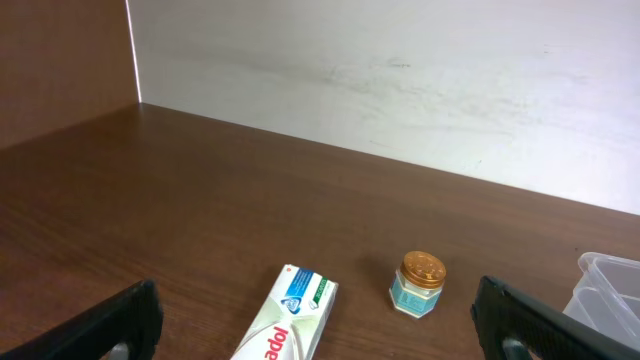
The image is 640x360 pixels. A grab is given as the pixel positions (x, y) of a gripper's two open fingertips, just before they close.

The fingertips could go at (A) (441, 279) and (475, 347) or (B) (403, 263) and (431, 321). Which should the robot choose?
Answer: B

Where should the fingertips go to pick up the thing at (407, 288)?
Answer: [[383, 274], [449, 306]]

